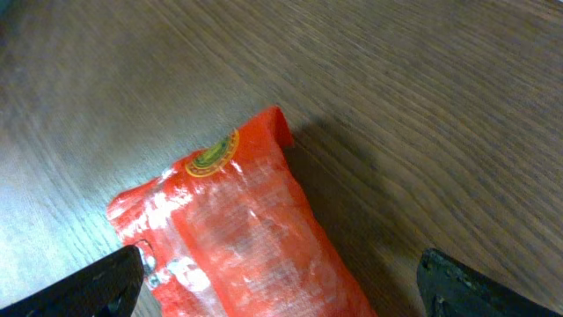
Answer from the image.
To be in line with the packet at pixel (237, 230), the fingertips should slide 16 millimeters to the left.
